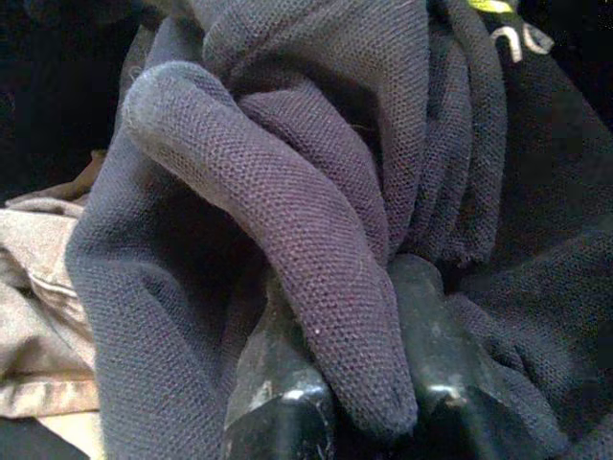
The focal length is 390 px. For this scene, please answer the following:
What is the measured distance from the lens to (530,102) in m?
0.095

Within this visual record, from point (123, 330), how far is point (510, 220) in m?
0.093

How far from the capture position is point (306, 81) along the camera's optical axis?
7.6 centimetres

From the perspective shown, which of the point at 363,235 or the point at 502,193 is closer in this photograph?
the point at 363,235

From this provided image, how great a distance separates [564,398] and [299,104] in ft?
0.264

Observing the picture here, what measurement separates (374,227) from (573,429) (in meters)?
0.057

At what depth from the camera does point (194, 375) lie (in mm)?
73

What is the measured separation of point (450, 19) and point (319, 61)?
0.035m

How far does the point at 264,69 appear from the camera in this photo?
2.93 inches

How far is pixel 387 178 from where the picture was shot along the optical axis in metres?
0.078

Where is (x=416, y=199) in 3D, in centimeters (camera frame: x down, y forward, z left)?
(-0.6, 8.4, -2.3)

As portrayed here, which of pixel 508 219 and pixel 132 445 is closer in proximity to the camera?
pixel 132 445

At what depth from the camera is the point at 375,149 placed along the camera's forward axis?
79mm

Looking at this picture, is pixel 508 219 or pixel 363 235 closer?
pixel 363 235

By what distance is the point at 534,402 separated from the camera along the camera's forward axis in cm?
7.9

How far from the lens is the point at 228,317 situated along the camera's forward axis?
88 millimetres

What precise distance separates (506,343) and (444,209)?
0.034m

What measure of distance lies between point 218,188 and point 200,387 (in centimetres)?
3.8

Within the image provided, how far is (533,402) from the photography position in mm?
79

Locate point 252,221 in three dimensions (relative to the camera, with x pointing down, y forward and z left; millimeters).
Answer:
(-1, 60, 9)

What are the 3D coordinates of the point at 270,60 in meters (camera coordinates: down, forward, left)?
(-0.032, 0.073, 0.008)
